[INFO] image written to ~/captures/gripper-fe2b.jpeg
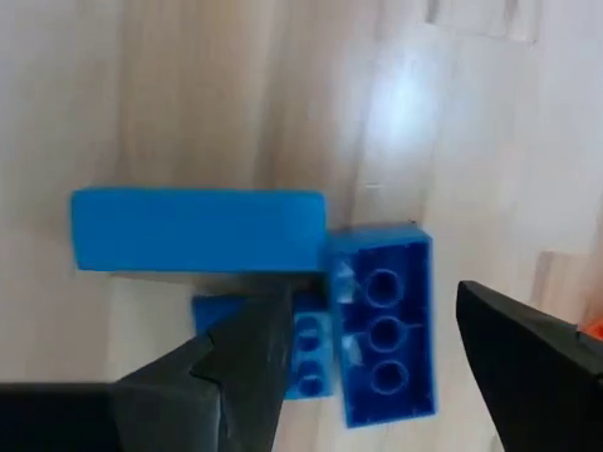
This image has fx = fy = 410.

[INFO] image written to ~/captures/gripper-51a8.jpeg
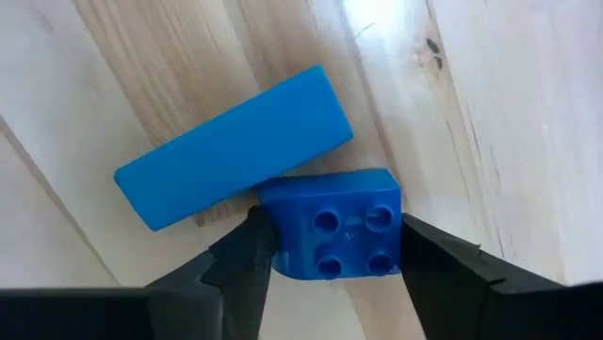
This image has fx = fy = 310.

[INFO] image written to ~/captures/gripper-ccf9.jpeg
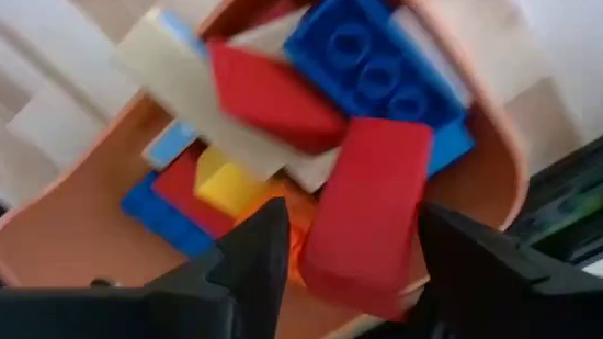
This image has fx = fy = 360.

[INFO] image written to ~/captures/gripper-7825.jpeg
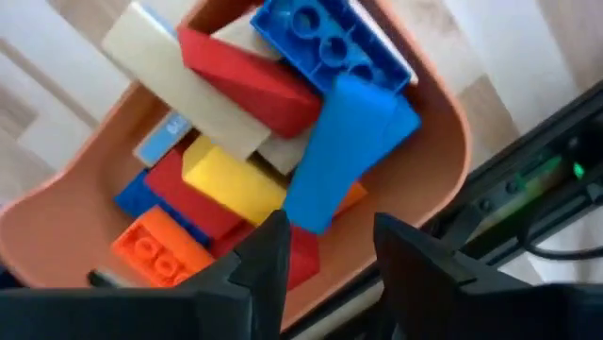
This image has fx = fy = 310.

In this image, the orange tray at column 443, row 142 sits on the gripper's right.
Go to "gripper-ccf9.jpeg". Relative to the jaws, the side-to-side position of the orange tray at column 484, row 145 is 5.8 centimetres right.
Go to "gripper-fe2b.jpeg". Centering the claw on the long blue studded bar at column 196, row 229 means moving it 5.5 centimetres left and 1.2 centimetres up.
